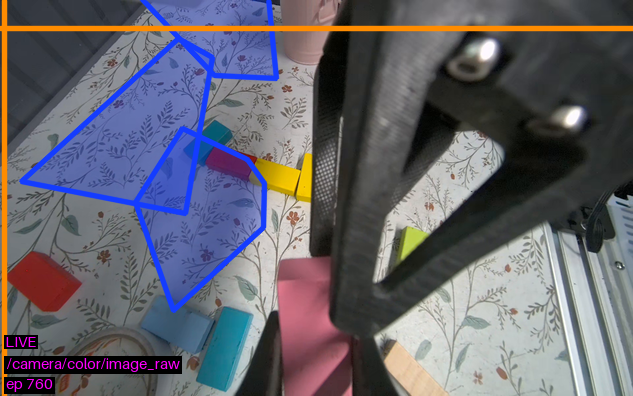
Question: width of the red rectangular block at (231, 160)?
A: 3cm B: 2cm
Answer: A

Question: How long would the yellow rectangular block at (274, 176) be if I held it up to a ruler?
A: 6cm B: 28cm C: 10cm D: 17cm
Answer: A

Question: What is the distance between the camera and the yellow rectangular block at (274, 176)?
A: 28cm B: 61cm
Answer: A

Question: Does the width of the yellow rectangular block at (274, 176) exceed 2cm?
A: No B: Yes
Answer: B

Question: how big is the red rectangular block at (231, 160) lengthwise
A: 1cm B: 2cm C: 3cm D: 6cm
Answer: D

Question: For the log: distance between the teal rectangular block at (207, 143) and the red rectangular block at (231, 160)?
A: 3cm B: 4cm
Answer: B

